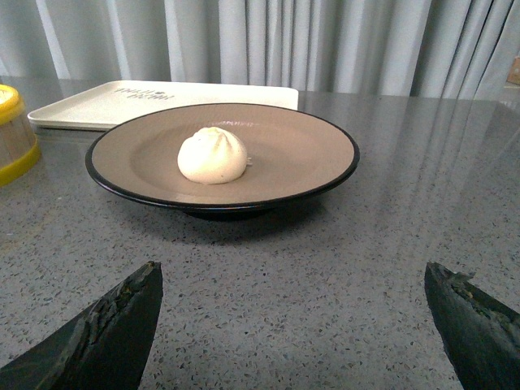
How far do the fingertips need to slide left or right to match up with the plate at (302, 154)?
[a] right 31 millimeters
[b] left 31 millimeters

a

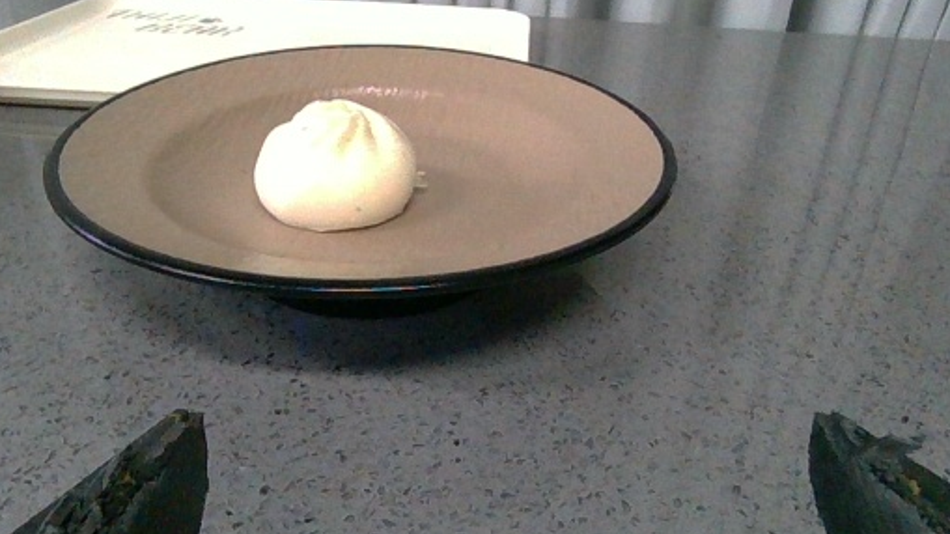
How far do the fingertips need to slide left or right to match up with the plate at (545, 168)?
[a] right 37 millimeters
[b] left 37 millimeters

a

